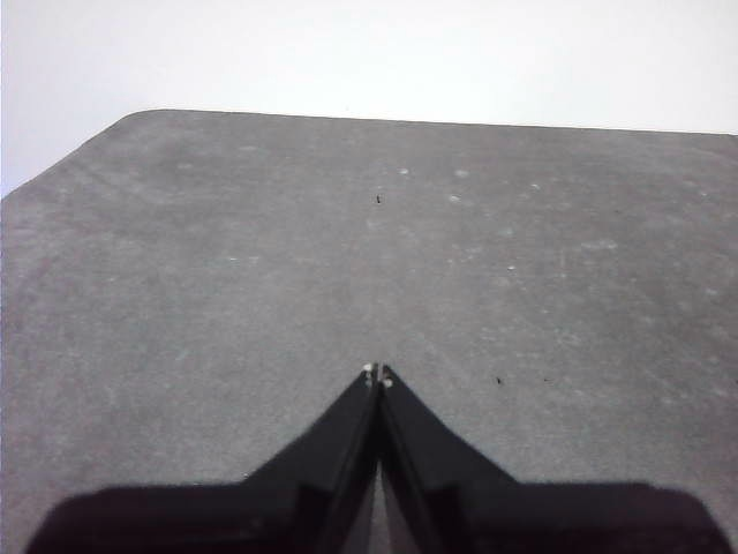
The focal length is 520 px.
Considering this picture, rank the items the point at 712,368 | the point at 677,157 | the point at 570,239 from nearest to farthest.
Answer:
1. the point at 712,368
2. the point at 570,239
3. the point at 677,157

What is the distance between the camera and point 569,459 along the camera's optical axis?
26.2 cm

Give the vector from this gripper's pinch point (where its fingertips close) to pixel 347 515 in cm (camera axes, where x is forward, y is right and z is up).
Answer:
(-3.5, -0.6, -1.0)

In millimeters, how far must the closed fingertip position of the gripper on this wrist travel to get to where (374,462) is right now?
13

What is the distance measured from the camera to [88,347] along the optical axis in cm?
31.4

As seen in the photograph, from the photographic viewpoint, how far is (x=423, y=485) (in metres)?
0.08

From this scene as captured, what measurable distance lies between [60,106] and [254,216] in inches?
17.41

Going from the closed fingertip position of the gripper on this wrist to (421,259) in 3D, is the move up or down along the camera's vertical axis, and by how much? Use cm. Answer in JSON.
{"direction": "up", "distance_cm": 4.5}

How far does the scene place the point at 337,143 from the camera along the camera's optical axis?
2.121 feet

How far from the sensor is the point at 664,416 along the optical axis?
0.952 feet

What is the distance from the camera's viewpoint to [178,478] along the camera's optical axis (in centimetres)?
24.3

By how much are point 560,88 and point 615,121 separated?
9.6 cm

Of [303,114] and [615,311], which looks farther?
[303,114]

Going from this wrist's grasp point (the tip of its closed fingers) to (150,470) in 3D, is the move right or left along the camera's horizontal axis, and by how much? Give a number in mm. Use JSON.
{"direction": "left", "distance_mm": 107}

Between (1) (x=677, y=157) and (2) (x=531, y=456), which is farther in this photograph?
(1) (x=677, y=157)

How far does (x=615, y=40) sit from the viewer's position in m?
0.68

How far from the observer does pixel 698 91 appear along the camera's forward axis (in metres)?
0.72

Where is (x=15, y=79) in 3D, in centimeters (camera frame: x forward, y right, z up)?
(69.4, -48.0, 26.4)

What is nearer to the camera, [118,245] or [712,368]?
[712,368]

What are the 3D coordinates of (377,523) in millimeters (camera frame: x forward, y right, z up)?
(231, 0, -108)

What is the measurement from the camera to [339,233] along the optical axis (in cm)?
45.0

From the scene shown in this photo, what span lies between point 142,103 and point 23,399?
1.806 feet

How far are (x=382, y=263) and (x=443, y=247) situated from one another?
6.0cm

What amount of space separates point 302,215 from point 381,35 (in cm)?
33.3

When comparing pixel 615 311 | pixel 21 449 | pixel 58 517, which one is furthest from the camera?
pixel 615 311

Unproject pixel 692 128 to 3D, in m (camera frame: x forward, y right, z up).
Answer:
(0.746, 0.446, 0.211)

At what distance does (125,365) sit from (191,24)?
0.53 m
